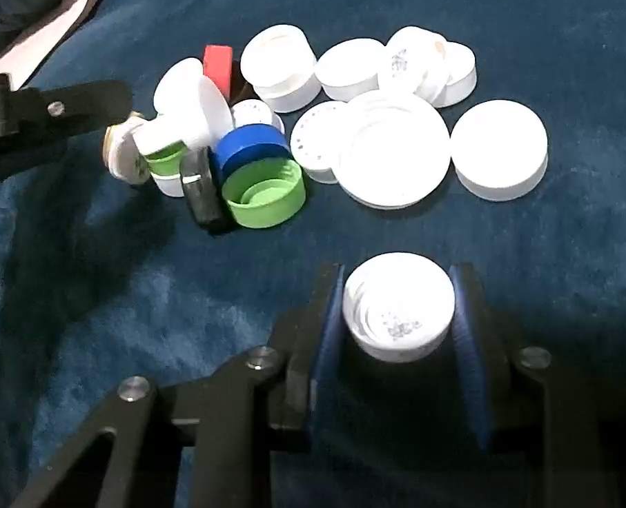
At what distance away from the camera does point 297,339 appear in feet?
0.312

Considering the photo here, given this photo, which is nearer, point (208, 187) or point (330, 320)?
point (330, 320)

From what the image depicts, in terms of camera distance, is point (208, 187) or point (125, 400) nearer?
point (125, 400)

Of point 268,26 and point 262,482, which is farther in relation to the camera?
point 268,26

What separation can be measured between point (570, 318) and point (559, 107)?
79 mm

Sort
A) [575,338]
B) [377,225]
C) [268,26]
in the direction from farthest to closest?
1. [268,26]
2. [377,225]
3. [575,338]

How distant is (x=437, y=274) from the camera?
0.113 metres

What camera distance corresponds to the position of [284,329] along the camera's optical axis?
101 millimetres

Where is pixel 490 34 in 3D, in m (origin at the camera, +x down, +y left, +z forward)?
(-0.097, -0.077, 0.158)

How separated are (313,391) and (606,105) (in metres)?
0.138

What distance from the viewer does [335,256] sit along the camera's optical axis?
0.138m

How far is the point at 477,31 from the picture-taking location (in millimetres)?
162

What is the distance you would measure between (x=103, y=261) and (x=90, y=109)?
3.05 inches

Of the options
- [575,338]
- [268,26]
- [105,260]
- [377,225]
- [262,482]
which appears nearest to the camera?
[262,482]

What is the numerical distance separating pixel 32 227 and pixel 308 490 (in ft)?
0.755

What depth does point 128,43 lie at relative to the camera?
0.296m

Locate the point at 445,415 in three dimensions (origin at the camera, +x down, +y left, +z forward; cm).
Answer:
(4.6, -3.5, 10.9)

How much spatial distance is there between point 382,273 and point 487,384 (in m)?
0.049

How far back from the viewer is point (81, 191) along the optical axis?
0.218 meters

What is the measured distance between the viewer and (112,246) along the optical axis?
0.188 metres

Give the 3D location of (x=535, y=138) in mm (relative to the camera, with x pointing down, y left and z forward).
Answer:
(-34, -68, 113)

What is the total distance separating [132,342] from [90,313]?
0.035 metres

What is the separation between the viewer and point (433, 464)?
0.105 metres
